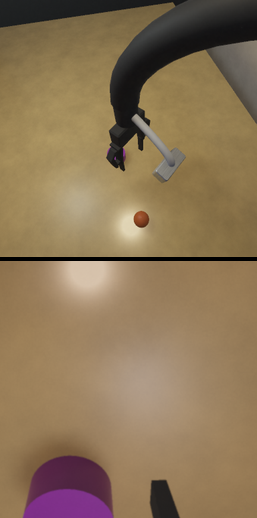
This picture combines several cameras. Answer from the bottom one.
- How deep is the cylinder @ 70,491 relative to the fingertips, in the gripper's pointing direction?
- 38 millimeters from the fingertips.
